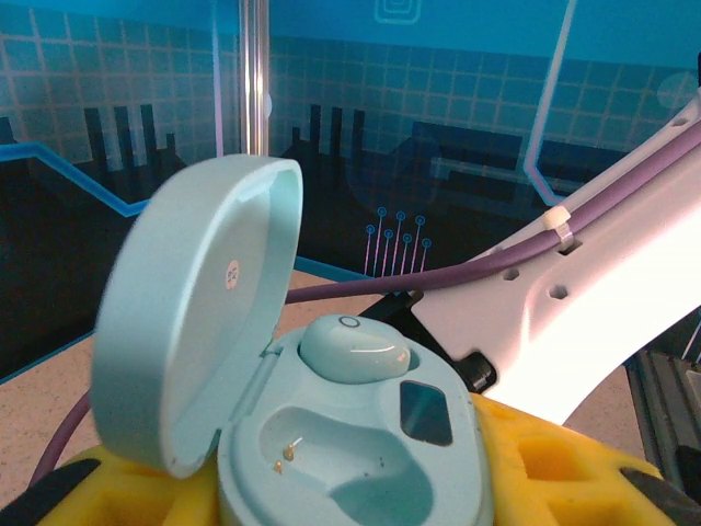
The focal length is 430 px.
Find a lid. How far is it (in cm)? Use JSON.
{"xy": [161, 393], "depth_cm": 4.4}
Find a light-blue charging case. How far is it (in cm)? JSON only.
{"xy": [193, 378], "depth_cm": 6.4}
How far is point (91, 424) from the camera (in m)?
0.456
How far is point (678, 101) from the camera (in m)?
0.547
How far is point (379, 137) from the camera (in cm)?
73.3
